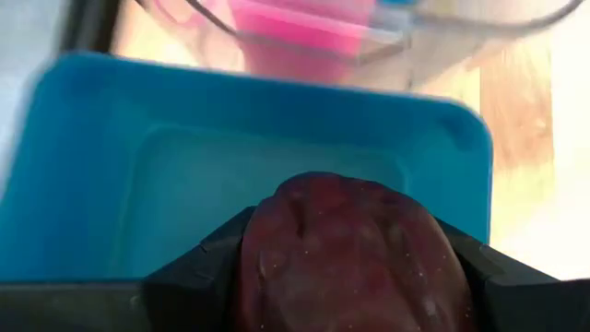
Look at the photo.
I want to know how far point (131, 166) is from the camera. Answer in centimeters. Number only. 18.1
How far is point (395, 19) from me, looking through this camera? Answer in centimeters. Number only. 20.3
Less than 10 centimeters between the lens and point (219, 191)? no
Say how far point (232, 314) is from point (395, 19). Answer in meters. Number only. 0.209
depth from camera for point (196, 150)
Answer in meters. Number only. 0.184
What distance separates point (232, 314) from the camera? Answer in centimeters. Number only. 6.5
